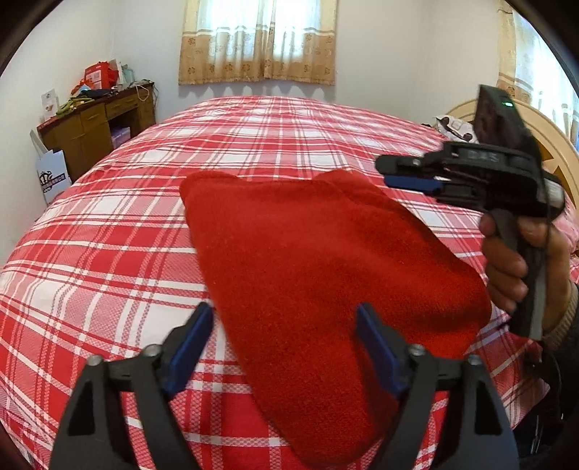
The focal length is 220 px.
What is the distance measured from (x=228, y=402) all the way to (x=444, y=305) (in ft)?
0.530

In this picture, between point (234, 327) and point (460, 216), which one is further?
point (460, 216)

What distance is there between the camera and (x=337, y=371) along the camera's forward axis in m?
0.102

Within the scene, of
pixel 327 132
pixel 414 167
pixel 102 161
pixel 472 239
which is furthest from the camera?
pixel 327 132

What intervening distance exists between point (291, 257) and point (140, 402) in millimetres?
128

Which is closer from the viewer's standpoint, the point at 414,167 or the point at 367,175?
the point at 414,167

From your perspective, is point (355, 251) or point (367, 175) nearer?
point (355, 251)

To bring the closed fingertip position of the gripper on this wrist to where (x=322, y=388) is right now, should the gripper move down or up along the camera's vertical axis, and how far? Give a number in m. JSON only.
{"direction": "down", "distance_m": 0.040}

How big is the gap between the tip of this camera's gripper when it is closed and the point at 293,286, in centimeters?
1.4

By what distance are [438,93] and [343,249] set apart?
233.8 centimetres

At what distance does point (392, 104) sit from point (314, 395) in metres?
2.544

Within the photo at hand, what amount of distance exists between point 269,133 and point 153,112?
6.968ft

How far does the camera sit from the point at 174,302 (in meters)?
0.157

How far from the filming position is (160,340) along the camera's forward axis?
13.2cm

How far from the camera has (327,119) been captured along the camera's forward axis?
68.1 centimetres

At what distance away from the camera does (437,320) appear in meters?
0.118

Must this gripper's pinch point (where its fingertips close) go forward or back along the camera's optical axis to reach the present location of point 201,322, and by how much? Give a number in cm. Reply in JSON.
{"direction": "back", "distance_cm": 3.4}

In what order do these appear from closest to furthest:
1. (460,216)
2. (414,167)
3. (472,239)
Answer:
(414,167) → (472,239) → (460,216)

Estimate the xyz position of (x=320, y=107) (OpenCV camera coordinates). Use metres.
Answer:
(0.185, -0.665, 0.900)

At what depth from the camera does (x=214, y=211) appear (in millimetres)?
197

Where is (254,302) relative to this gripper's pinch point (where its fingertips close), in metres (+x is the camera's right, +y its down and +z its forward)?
(-0.017, 0.001, 0.003)

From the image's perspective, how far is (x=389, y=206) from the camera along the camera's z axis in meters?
0.192

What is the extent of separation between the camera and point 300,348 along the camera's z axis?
11.2 cm

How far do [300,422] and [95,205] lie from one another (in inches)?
14.81

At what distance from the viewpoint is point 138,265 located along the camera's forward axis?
178 millimetres

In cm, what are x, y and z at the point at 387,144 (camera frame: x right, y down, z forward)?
(30.3, -29.5, 53.9)

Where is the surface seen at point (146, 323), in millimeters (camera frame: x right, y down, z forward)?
(-105, 60, 138)
